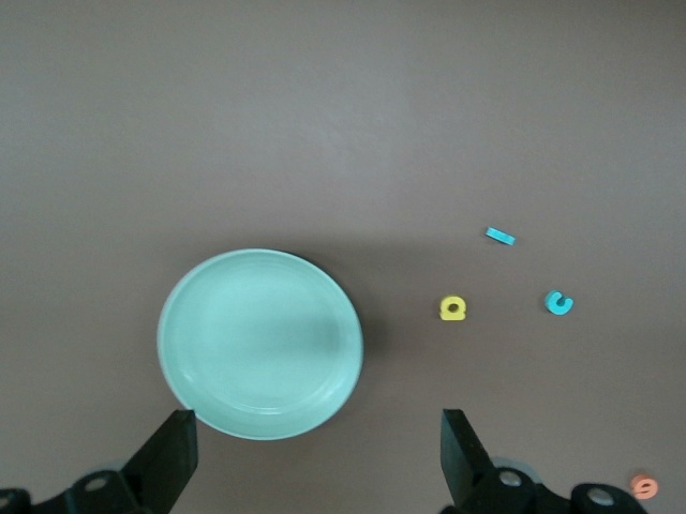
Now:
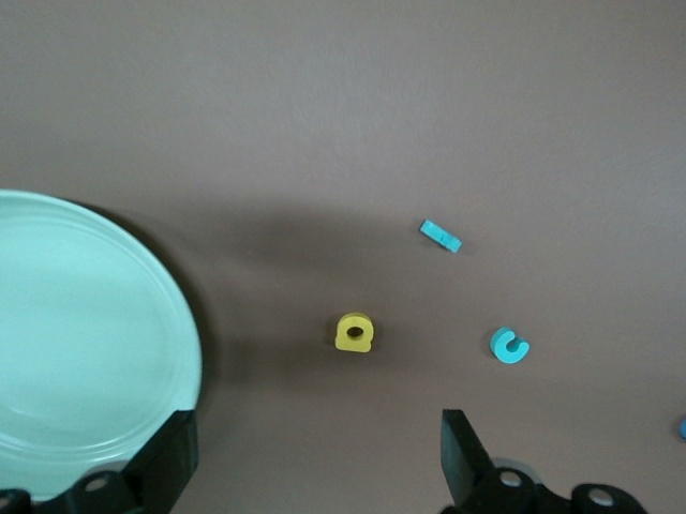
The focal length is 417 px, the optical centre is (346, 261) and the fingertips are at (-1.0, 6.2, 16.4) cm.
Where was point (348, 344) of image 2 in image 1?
[449, 316]
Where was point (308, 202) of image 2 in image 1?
[411, 229]
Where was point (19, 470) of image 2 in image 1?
[248, 423]
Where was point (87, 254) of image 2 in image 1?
[286, 281]
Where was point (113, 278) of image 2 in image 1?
[302, 294]
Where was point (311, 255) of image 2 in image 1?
[417, 261]
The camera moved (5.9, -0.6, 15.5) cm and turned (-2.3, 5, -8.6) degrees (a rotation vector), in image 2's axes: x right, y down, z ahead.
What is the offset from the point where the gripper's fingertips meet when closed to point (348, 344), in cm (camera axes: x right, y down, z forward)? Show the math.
In image 1: (449, 316)
Lens distortion: small
Corrected for the turn = (449, 316) rotated by (2.3, -5, 8.6) degrees = (403, 310)
Parallax in x = 403 - 348 = 55 px
Pixels from centre = 403 - 346 = 57 px
Depth = (focal length * move right - pixels from centre * move ahead) / parallax = (417 * 5.9 - 57 * 15.5) / 55 = (2460.3 - 883.5) / 55 = 1576.8 / 55 = 28.7 cm
Right of the camera = (x - centre x) * depth / focal length = (348 - 346) * 28.7 / 417 = 0.1 cm
Down from the camera = (y - centre y) * depth / focal length = (344 - 261) * 28.7 / 417 = 5.7 cm
From the fingertips = (right, down, depth) - fingertips = (0.1, 5.7, 28.7) - (-1.0, 6.2, 16.4) = (1.1, -0.5, 12.3) cm
Between the fingers? no
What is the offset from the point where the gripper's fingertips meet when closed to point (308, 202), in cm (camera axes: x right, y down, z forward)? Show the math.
In image 1: (411, 229)
Lens distortion: small
Corrected for the turn = (411, 229) rotated by (2.3, -5, 8.6) degrees = (380, 220)
Parallax in x = 380 - 308 = 72 px
Pixels from centre = 380 - 346 = 34 px
Depth = (focal length * move right - pixels from centre * move ahead) / parallax = (417 * 5.9 - 34 * 15.5) / 72 = (2460.3 - 527) / 72 = 1933.3 / 72 = 26.9 cm
Right of the camera = (x - centre x) * depth / focal length = (308 - 346) * 26.9 / 417 = -2.5 cm
Down from the camera = (y - centre y) * depth / focal length = (202 - 261) * 26.9 / 417 = -3.8 cm
From the fingertips = (right, down, depth) - fingertips = (-2.5, -3.8, 26.9) - (-1.0, 6.2, 16.4) = (-1.5, -10.0, 10.5) cm
Between the fingers? no
